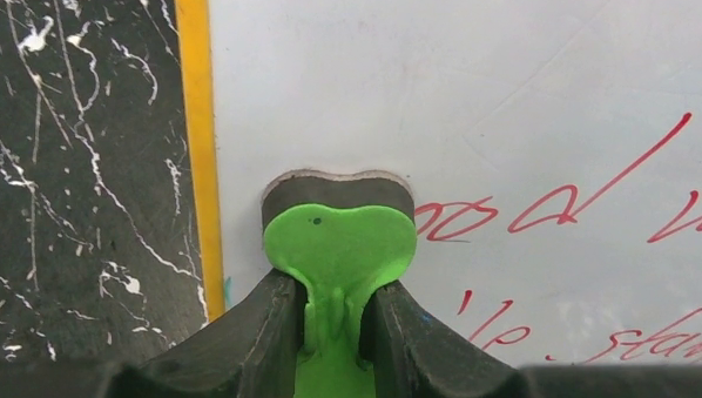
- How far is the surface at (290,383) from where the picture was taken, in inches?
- 4.7 in
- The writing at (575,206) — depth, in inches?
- 5.5 in
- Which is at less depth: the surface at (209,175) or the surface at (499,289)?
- the surface at (209,175)
